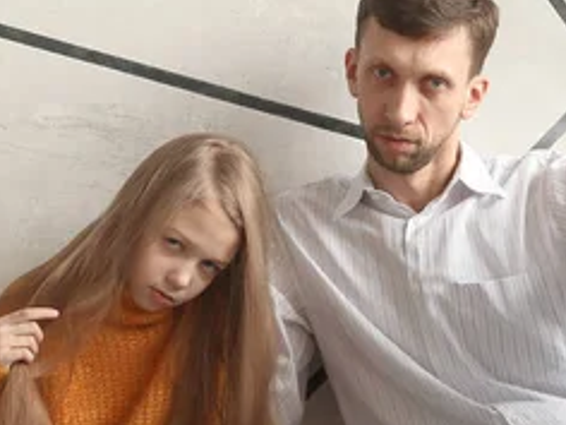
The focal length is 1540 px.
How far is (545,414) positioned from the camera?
2.01 m

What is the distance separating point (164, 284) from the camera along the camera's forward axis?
6.92ft

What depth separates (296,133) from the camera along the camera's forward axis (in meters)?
2.38

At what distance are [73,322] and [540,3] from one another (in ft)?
2.81

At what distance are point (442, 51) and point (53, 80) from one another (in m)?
0.65

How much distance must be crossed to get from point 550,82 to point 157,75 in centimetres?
60

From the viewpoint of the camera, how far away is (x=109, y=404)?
2.19 meters

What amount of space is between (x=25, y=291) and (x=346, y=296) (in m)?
0.46

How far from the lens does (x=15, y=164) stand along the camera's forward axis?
2.39 meters

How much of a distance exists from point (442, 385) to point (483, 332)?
0.09 m

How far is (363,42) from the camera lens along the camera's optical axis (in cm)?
212

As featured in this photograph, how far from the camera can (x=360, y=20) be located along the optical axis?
2144 millimetres

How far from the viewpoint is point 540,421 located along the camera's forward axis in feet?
6.57

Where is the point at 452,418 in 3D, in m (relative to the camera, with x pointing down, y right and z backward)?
(0.28, 0.23, -2.06)

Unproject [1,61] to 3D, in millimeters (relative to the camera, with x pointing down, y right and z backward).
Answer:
(-228, -425, -2399)

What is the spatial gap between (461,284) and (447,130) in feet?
0.68

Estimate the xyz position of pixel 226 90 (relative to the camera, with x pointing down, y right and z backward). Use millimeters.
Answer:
(-187, -85, -2388)

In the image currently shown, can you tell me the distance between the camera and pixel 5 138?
2.40 metres
